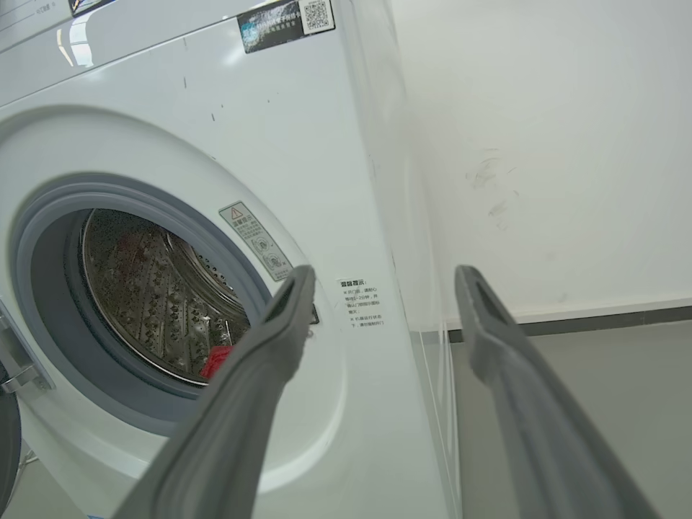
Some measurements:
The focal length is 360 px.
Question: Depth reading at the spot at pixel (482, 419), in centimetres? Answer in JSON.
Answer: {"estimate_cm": 73.7}

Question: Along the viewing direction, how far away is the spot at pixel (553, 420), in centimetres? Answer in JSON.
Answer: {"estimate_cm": 6.1}

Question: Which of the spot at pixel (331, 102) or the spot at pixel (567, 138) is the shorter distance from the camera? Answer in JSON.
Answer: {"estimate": "spot at pixel (331, 102)"}

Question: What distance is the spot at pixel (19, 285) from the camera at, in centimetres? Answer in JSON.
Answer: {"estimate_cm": 43.5}

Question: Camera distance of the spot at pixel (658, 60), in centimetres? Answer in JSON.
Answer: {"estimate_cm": 62.1}

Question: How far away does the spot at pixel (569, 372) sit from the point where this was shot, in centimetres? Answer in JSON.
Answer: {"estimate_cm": 77.3}

